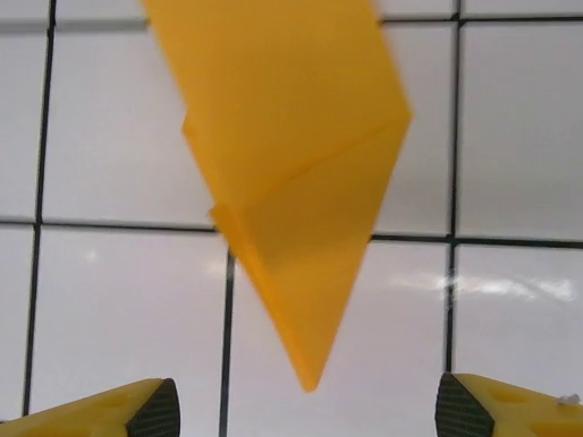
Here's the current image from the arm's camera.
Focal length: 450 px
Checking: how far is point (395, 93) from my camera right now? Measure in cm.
20.2 cm.

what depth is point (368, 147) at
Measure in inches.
7.8 in.

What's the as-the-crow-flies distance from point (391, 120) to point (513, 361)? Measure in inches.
4.6 in.

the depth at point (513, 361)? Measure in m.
0.189 m.

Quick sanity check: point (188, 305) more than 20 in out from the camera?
No.

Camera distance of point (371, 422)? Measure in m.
0.195 m.

